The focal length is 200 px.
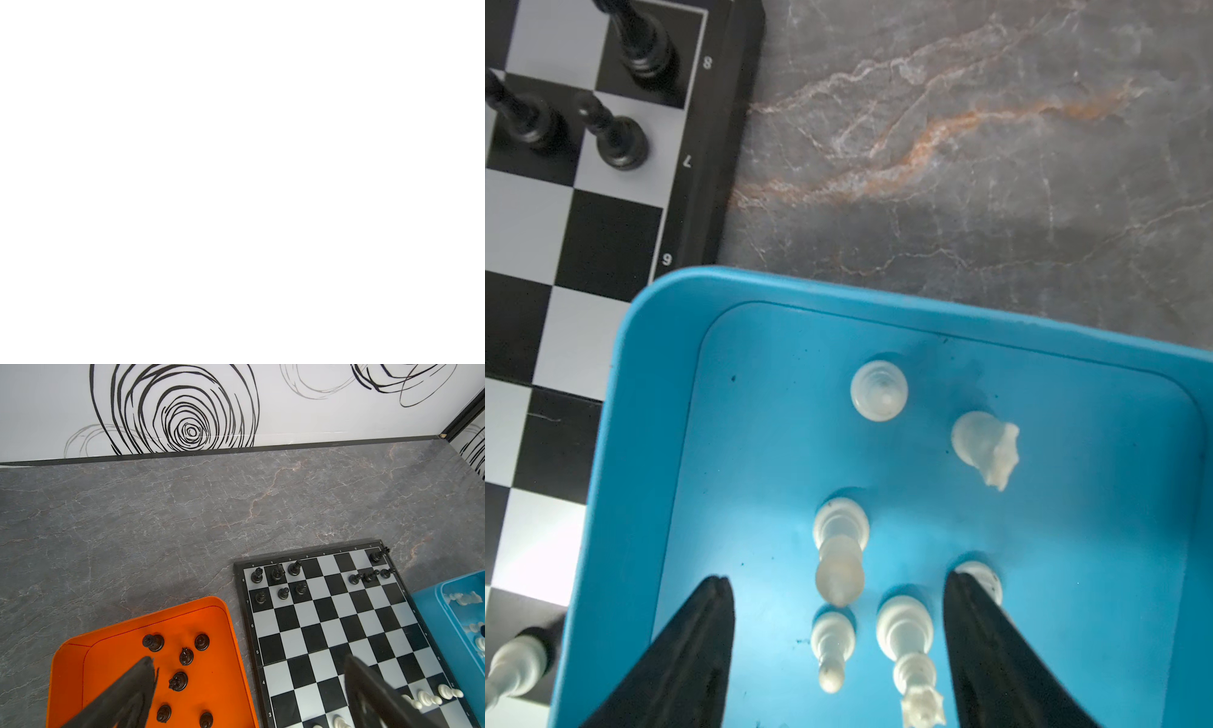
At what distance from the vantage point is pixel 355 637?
11.31 inches

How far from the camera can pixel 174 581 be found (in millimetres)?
318

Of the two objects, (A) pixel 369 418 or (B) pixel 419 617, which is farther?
(A) pixel 369 418

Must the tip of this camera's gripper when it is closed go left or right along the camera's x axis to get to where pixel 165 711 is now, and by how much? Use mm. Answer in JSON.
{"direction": "left", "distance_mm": 93}

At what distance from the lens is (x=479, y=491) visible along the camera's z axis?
1.594ft

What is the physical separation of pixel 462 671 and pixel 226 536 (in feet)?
1.282

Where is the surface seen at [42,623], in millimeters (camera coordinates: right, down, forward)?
(-263, 95, 279)

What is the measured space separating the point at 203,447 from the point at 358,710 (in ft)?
1.671

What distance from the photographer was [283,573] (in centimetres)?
29.9

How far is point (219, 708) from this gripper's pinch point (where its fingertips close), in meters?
0.206

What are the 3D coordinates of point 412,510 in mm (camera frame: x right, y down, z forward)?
(376, -74, 437)

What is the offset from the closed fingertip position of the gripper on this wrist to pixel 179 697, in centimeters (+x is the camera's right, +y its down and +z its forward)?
(-8.0, 12.1, 15.7)

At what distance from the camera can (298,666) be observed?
0.869 ft

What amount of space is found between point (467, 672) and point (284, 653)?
0.824ft

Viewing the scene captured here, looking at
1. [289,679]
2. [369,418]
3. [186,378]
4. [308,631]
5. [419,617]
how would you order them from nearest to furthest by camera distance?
[289,679], [308,631], [419,617], [186,378], [369,418]

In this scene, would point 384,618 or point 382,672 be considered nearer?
point 382,672

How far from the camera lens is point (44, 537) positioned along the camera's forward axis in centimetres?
33.3

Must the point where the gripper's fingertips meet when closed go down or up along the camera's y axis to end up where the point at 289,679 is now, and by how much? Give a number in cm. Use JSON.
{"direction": "down", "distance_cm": 10.8}

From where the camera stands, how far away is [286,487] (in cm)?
42.9

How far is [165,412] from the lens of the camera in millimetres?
414

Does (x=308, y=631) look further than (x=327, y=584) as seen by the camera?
No

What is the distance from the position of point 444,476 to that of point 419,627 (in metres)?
0.418

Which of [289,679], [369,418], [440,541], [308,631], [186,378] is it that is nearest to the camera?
[289,679]

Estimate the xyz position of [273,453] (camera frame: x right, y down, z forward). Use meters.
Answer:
(0.074, -0.198, 0.472)

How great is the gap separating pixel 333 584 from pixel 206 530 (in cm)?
23.1

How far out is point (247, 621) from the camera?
285 mm

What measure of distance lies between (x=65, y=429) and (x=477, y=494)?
919 millimetres
